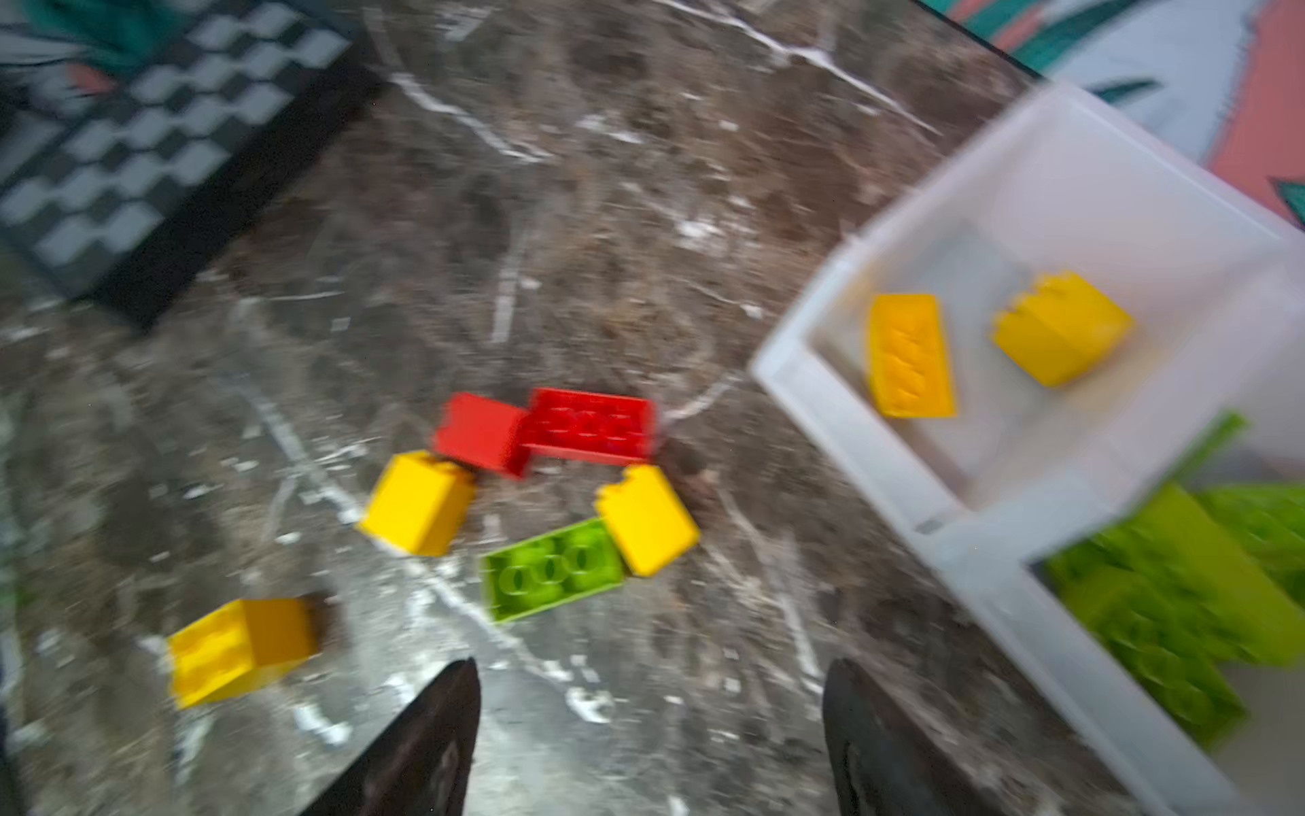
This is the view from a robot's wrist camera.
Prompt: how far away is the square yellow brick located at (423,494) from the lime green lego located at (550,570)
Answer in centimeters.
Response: 7.3 centimeters

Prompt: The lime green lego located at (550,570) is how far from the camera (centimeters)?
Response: 22.8 centimeters

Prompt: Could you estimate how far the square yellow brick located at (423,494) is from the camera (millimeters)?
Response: 228 millimeters

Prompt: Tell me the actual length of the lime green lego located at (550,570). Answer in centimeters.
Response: 6.8 centimeters

